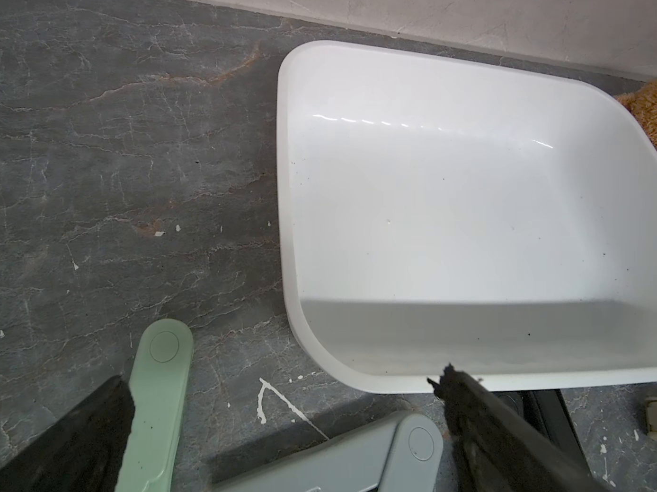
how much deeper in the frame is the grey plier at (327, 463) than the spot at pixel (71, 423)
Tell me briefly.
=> Looks like 12.7cm.
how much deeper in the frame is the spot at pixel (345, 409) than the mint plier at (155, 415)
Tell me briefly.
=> Looks like 5.8cm.
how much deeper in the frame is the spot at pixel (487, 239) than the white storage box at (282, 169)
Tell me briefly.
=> Looks like 11.8cm.
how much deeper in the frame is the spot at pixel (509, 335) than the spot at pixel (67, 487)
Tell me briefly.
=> Looks like 21.8cm.
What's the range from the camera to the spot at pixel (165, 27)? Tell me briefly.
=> It's 30.0cm away.
